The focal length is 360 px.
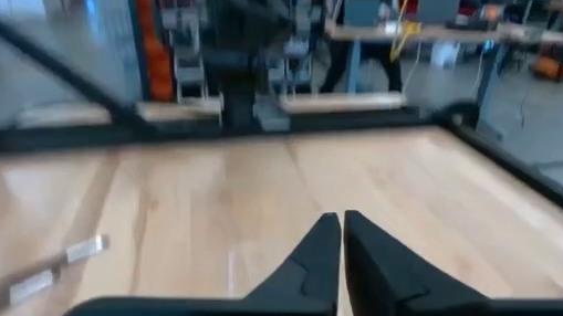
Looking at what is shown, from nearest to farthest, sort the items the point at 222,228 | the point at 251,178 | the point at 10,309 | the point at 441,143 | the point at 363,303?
the point at 363,303 → the point at 10,309 → the point at 222,228 → the point at 251,178 → the point at 441,143

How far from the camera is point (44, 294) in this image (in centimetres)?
31.9

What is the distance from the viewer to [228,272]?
13.35 inches

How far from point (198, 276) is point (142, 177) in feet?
0.720

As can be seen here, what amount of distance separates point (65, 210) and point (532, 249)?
53.1 centimetres

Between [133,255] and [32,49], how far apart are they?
1.031ft

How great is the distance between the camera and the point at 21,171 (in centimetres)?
50.6

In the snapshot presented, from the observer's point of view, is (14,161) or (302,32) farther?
(14,161)

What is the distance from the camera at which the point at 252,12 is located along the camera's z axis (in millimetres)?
355

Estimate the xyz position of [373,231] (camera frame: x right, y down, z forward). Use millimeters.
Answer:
(23, 18, 88)

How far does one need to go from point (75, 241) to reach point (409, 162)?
1.477ft

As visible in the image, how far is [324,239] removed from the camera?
0.083 metres

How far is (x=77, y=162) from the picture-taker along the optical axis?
0.530m

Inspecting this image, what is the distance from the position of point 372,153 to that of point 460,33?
1.816 m

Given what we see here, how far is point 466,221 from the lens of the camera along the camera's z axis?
0.410 metres

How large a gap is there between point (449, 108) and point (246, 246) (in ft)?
1.624

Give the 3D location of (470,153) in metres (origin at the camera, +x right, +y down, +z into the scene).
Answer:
(0.313, -0.008, 0.572)

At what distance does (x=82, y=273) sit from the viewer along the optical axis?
0.343m

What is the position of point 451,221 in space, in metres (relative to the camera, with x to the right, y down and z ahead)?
(0.203, 0.076, 0.411)

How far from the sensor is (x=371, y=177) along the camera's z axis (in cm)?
50.3

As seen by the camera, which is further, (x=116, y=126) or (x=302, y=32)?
(x=116, y=126)

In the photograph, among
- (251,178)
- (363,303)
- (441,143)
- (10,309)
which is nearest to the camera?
(363,303)

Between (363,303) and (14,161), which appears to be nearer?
(363,303)
